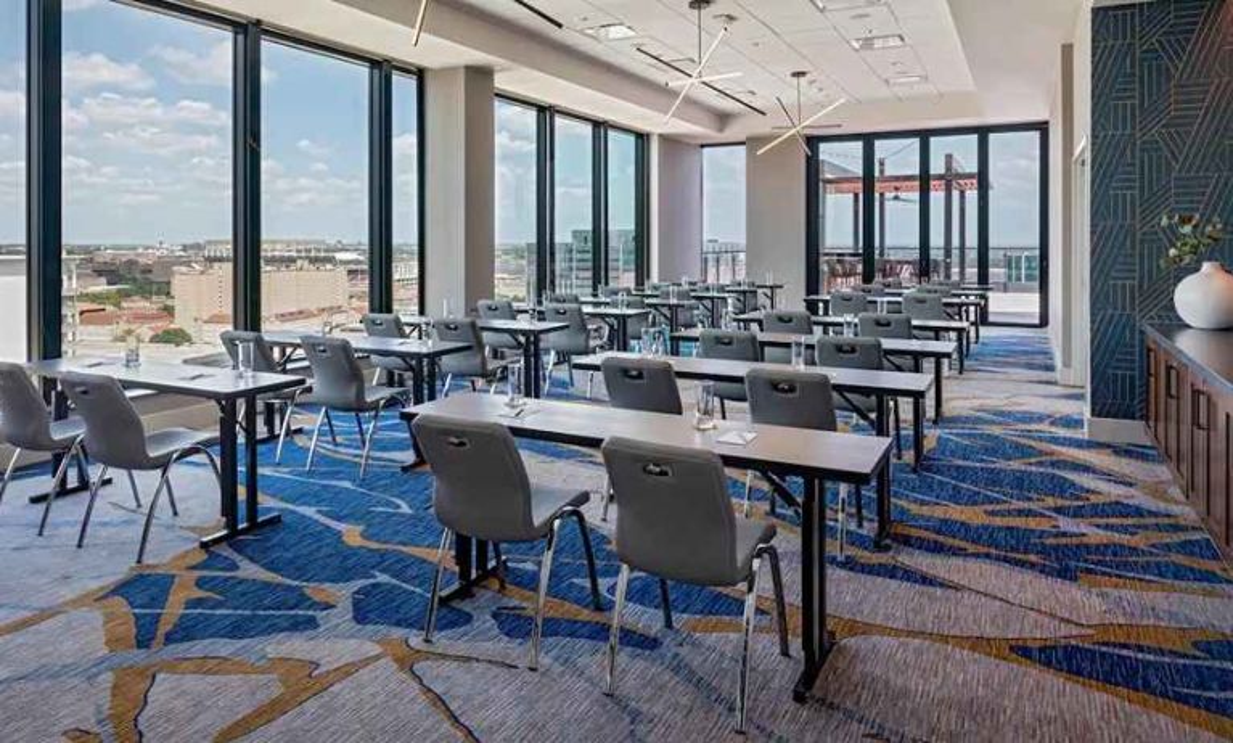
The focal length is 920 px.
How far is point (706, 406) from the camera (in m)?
3.404
